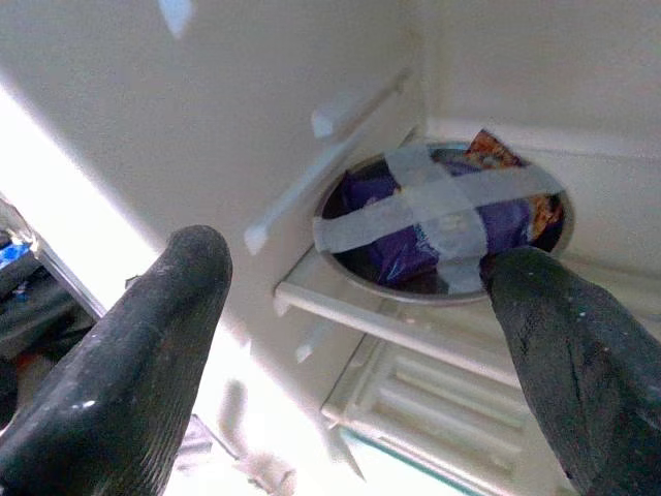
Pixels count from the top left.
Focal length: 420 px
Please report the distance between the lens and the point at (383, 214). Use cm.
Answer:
25.7
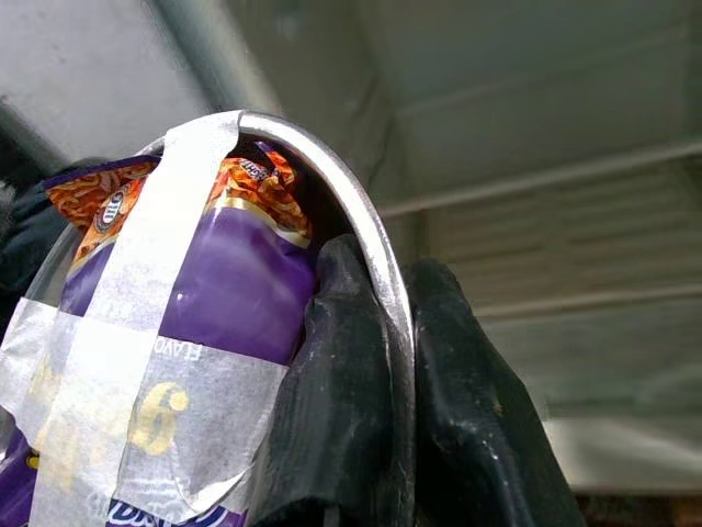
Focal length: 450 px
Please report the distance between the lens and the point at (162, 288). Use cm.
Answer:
9.8
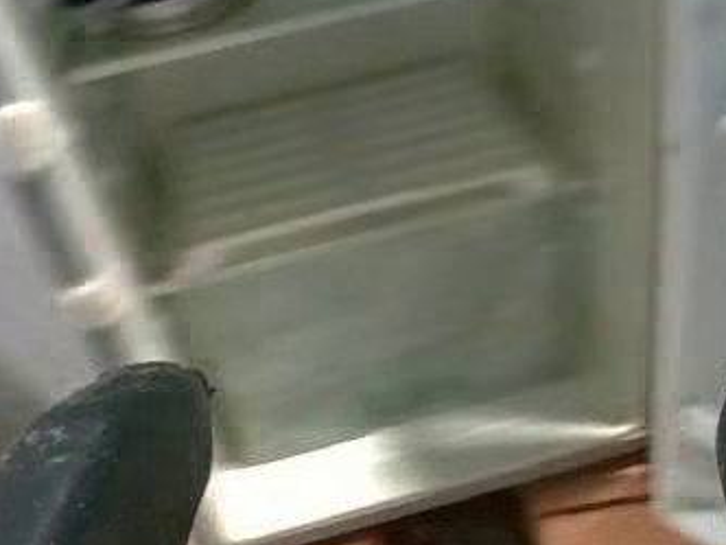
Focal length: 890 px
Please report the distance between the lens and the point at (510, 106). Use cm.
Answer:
81.3
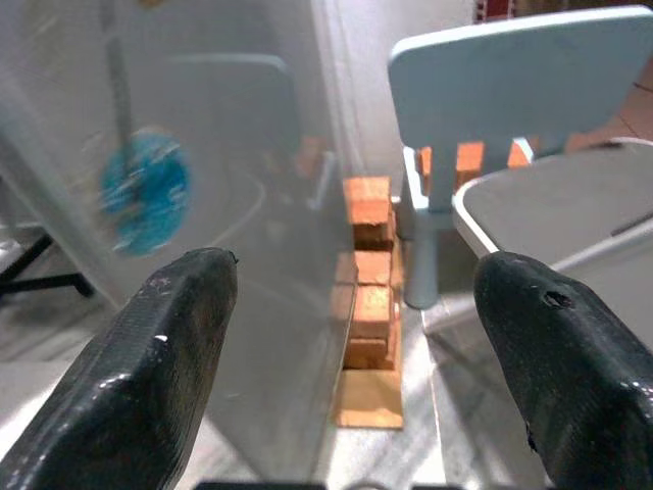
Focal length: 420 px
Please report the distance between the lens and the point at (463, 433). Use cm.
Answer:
76.2
